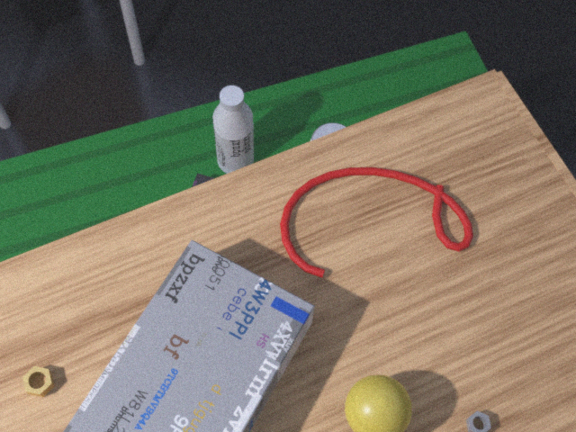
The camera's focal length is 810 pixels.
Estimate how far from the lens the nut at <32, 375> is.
50.3 cm
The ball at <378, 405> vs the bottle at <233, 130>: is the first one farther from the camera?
no
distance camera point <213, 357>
47.9 cm
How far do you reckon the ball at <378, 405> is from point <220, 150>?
67.6 cm
